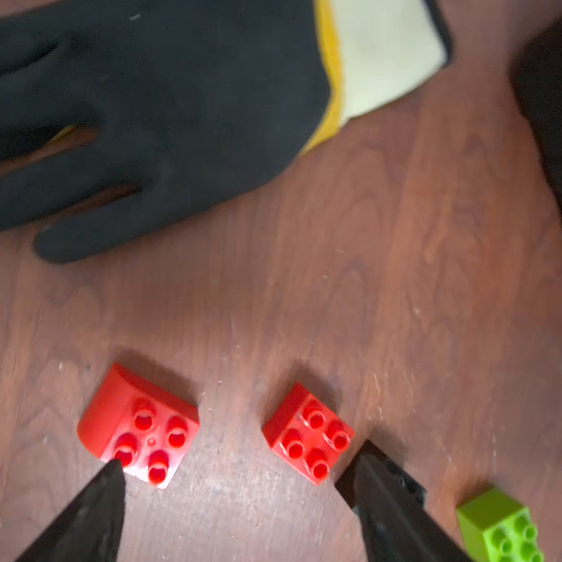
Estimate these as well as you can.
To help a person at the camera spot the square red brick at pixel (309, 438), should I tell them it's left or right of the black work glove at pixel (166, 112)?
A. left B. right

B

If the image were flipped horizontally, which would be further left, the square red brick at pixel (309, 438) or the rounded red brick at pixel (142, 429)?
A. the rounded red brick B. the square red brick

B

If this photo were flipped top-to-bottom, on which side of centre would the black work glove at pixel (166, 112) be: right or left?
A. right B. left

B

If someone said the camera shows the rounded red brick at pixel (142, 429) on the gripper's left, would you agree or disagree?
A. agree B. disagree

A

